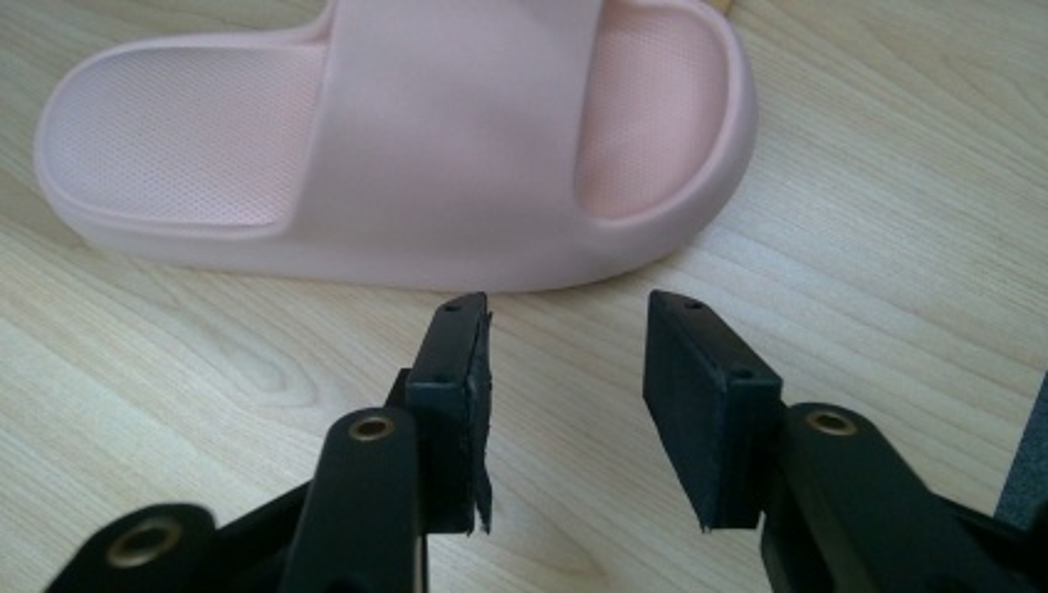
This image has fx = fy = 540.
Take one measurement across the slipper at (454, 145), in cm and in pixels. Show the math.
Real size ~ 25.0 cm
Opposite edges: (35, 145), (752, 145)
Size in pixels = 752 - 35 = 717 px
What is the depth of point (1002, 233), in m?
0.20
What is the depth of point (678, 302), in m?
0.11
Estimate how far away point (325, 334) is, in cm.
20.1
